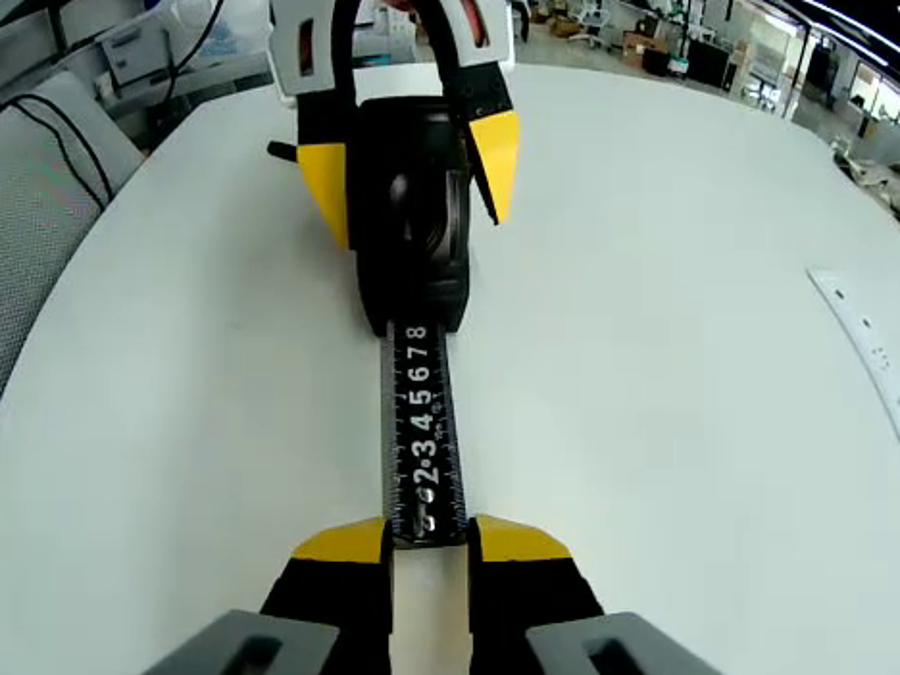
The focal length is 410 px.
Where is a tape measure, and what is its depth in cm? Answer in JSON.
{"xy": [424, 493], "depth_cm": 11.9}
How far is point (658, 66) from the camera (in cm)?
319.3
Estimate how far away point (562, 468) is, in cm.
13.7
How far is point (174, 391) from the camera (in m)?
0.158
